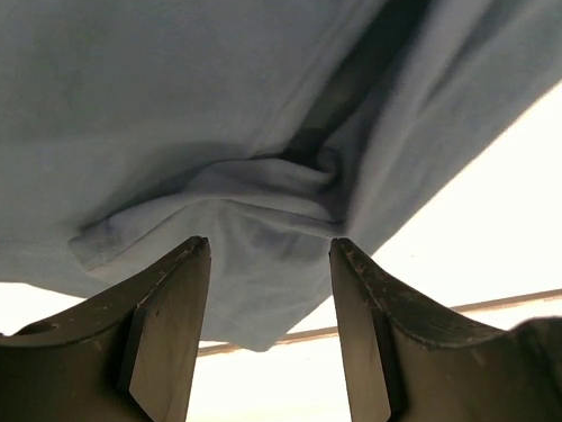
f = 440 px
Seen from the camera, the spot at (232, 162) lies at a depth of 0.203 m.
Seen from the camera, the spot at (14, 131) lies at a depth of 0.176 m.
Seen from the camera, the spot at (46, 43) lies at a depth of 0.156 m.
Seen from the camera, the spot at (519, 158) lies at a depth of 0.245 m.
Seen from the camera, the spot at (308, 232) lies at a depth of 0.219 m.
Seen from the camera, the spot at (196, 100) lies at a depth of 0.183 m.
